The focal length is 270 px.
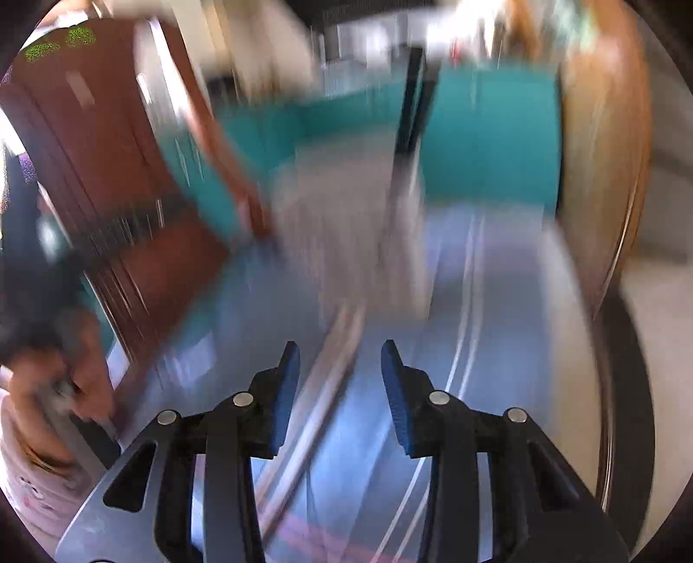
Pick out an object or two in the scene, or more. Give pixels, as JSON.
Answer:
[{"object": "basket", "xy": [347, 217]}, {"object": "dark utensil", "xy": [412, 108]}]

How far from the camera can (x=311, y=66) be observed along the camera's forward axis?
4.566ft

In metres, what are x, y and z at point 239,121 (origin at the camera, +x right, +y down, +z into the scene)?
(-0.427, -0.663, 0.898)

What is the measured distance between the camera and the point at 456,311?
264 mm

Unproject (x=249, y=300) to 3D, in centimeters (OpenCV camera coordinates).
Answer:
(-13.5, 2.7, 36.9)

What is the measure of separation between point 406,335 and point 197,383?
10.00 inches

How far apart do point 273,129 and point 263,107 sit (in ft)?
0.407

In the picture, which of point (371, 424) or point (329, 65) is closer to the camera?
point (371, 424)

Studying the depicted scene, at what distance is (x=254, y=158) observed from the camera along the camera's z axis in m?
1.013

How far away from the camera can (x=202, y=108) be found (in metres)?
0.315

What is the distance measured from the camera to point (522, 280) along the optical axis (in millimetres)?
253

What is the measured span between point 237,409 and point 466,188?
1362mm

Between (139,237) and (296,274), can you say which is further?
(296,274)

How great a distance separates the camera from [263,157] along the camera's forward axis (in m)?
1.055

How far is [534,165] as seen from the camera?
914mm

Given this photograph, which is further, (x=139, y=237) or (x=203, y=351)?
(x=203, y=351)

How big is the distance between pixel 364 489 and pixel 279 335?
8.26 inches

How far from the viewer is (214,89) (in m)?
0.936
